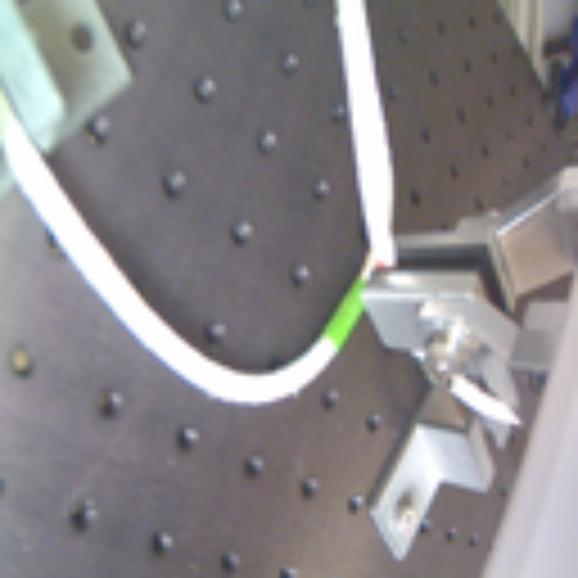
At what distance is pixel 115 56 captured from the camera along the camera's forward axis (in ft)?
0.38

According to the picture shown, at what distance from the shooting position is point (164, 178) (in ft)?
0.42

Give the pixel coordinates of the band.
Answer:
(345,318)

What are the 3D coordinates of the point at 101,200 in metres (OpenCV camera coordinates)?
(-0.047, -0.018, 0.116)

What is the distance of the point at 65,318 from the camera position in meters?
0.11

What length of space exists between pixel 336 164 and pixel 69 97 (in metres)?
0.09

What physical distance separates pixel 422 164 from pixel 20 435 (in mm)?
167

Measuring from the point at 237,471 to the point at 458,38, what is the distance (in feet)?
0.61

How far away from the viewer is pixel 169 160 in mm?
127

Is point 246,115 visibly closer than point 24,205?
No

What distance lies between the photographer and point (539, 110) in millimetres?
277

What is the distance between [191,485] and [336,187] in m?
0.09

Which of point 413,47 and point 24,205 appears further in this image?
point 413,47

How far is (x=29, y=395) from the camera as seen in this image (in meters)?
0.10

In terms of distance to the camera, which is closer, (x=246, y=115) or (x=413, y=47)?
(x=246, y=115)

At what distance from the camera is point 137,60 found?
121 millimetres

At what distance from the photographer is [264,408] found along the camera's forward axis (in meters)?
0.14

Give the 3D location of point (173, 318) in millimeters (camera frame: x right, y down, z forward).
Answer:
(-30, 5, 128)
